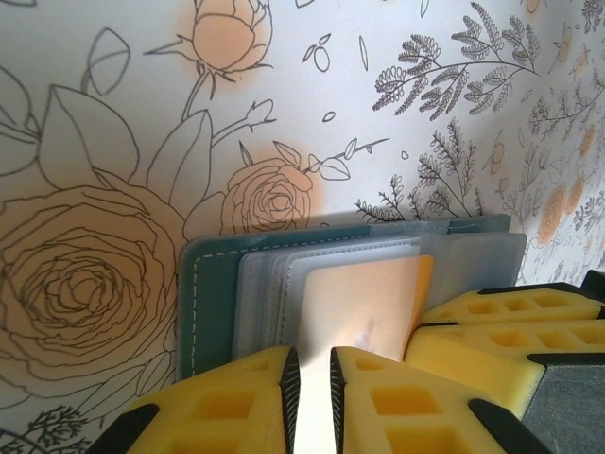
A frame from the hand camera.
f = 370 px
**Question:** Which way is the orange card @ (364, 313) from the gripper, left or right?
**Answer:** right

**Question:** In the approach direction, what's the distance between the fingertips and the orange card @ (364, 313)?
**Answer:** about 20 mm

